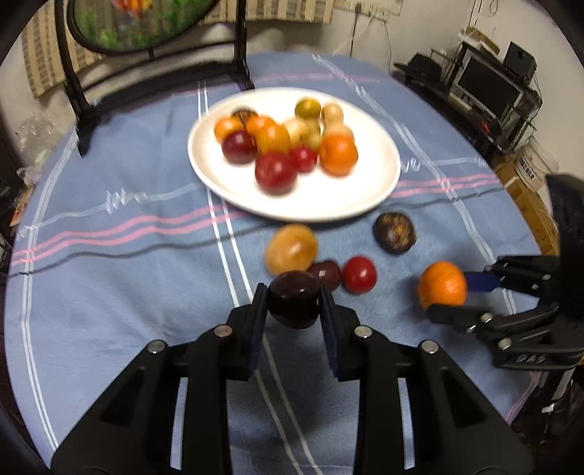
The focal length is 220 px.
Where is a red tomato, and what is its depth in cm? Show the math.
Location: (360, 275)
Opposite edges: (359, 255), (359, 294)
Apparent size = 294 − 255 = 39 px
Actual size ≈ 3.2 cm
Depth = focal length × actual size / apparent size = 220 × 3.2 / 39 = 18.1 cm
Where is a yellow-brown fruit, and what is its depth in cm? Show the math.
Location: (291, 249)
Opposite edges: (264, 253), (318, 244)
Apparent size = √((318 − 264)² + (253 − 244)²) = 55 px
Actual size ≈ 4.2 cm
Depth = focal length × actual size / apparent size = 220 × 4.2 / 55 = 16.8 cm
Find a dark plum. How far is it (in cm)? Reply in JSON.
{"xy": [294, 302], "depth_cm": 10.6}
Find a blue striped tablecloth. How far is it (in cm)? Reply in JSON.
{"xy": [120, 278], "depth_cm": 16.2}
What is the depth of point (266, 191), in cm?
22.5
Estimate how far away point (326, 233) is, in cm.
21.4
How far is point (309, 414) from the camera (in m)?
0.13
